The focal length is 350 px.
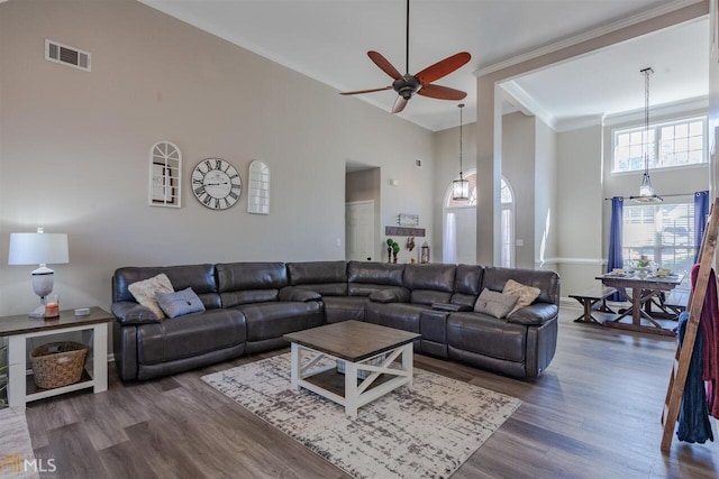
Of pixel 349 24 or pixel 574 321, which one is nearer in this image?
pixel 349 24

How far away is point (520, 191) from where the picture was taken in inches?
274

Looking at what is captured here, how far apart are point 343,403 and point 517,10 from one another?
174 inches

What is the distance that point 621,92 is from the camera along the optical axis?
19.5 feet

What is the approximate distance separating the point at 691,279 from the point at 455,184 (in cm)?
444

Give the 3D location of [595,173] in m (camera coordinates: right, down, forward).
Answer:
(4.72, -1.32, 7.08)

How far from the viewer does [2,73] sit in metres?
3.14

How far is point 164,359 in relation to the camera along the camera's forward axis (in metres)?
3.18

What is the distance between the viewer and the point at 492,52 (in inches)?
190

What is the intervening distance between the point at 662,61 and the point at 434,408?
5.69 metres

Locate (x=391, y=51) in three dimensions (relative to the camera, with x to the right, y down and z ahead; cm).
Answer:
(44, -260, 489)

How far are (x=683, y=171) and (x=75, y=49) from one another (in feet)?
29.7

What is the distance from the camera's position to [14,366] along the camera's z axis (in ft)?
8.57

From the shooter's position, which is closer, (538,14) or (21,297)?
(21,297)

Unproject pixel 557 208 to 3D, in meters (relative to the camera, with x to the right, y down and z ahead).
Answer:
(4.25, -0.67, 7.59)

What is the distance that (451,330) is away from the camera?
3.68m

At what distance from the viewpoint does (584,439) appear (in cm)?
230

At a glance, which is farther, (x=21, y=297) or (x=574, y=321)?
(x=574, y=321)

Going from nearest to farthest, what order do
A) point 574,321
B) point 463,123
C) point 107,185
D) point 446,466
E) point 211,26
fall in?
point 446,466, point 107,185, point 211,26, point 574,321, point 463,123

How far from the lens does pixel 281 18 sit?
4246 millimetres

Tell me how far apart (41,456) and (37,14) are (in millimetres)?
3764

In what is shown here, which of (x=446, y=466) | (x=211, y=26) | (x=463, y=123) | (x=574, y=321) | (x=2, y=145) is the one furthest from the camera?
(x=463, y=123)

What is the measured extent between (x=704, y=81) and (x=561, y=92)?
2.04 meters
